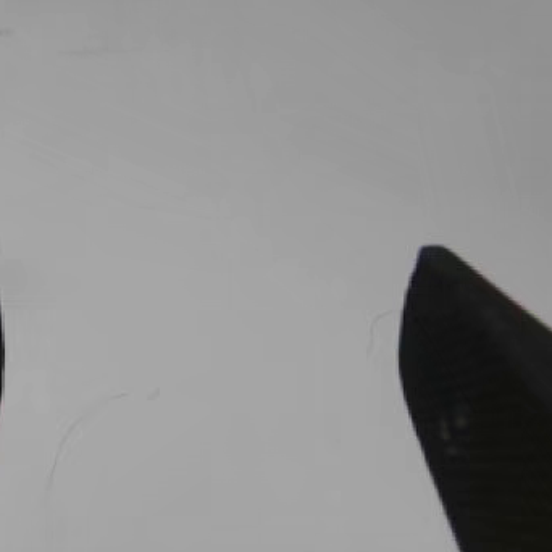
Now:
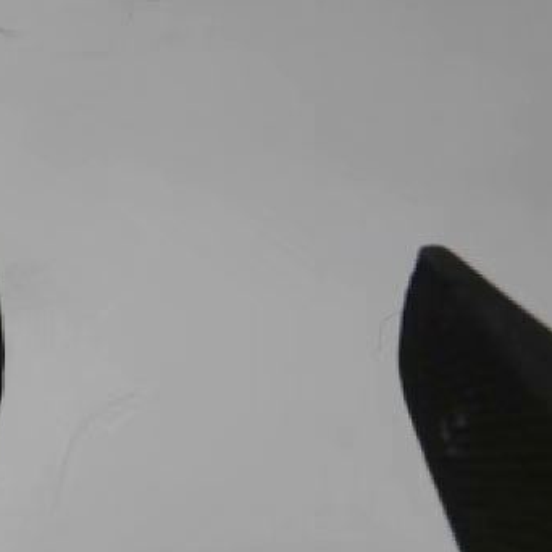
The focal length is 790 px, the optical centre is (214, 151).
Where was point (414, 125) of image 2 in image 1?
[408, 125]
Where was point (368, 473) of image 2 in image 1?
[361, 473]
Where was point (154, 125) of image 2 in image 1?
[148, 124]
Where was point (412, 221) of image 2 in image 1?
[406, 222]
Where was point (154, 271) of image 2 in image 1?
[148, 272]
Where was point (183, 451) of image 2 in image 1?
[177, 451]
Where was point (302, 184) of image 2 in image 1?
[297, 185]
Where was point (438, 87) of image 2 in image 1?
[432, 88]
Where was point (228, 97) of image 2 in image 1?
[223, 97]
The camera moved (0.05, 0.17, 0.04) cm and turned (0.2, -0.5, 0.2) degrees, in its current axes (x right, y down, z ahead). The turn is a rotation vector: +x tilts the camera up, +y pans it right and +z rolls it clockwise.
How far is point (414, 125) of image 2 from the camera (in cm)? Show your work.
In image 1: (408, 125)
Lens distortion: small
Corrected for the turn = (408, 125) rotated by (-0.2, 0.5, -0.2) degrees = (415, 127)
Shift in y = 127 - 125 = 2 px, too small to triangulate
Depth by eye ≈ 41.4 cm
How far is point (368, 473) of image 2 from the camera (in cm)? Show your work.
In image 1: (361, 473)
Lens distortion: small
Corrected for the turn = (361, 473) rotated by (-0.2, 0.5, -0.2) degrees = (369, 476)
Shift in y = 476 - 473 = 3 px, too small to triangulate
Depth by eye ≈ 30.7 cm
